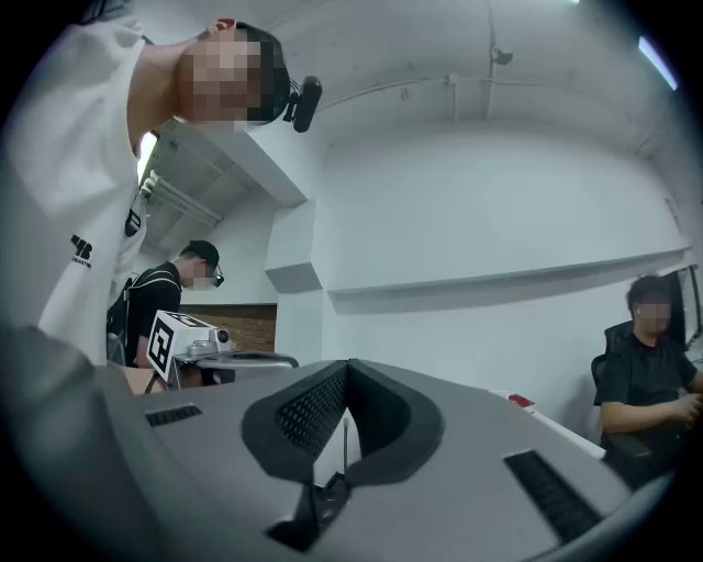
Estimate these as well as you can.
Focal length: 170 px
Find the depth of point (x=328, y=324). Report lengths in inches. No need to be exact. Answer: Approximately 44 in.
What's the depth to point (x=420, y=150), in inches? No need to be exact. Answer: Around 48 in.
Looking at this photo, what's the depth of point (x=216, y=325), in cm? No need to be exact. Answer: Its depth is about 194 cm.
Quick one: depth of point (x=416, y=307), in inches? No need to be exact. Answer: Its depth is about 41 in.
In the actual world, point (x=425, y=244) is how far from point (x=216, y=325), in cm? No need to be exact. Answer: Somewhere around 272 cm.
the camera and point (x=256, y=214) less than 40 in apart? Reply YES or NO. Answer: NO
